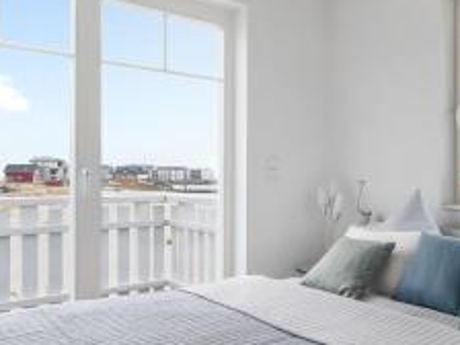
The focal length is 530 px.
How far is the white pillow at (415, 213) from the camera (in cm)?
293.4
